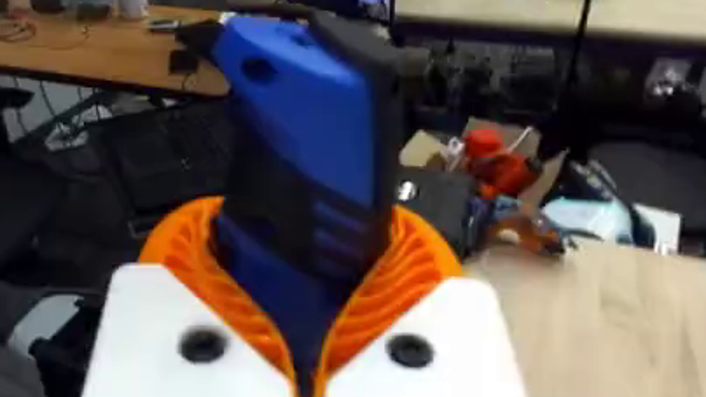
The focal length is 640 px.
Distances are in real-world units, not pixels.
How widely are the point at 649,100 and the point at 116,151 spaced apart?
2.272 meters

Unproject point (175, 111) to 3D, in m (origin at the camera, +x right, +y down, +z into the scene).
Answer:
(-0.327, -0.161, 1.147)

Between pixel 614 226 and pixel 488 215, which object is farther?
pixel 614 226

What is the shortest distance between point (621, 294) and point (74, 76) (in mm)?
1222

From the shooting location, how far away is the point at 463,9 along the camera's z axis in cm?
220.0

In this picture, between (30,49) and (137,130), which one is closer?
(137,130)

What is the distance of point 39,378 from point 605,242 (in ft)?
2.496

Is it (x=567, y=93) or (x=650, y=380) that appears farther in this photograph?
(x=567, y=93)

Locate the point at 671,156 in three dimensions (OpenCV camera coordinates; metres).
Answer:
(0.992, -0.135, 2.110)

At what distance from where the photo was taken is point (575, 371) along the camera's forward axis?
2.367ft

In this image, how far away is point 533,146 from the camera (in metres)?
1.289

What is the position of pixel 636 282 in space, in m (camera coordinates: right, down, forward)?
(0.358, 0.106, 0.860)

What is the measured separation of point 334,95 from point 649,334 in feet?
2.414

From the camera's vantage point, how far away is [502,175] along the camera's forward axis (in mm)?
1206

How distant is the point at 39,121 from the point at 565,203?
2080 mm

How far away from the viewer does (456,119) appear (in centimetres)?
274.3

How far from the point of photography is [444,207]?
2.865 feet

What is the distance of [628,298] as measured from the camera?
83.2cm

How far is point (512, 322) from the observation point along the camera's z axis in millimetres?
779

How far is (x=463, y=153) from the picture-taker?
4.155 ft

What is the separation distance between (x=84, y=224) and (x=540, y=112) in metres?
1.848

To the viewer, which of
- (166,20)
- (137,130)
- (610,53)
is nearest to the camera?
(137,130)

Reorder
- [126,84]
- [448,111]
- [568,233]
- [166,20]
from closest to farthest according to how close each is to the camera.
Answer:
[568,233] < [126,84] < [166,20] < [448,111]
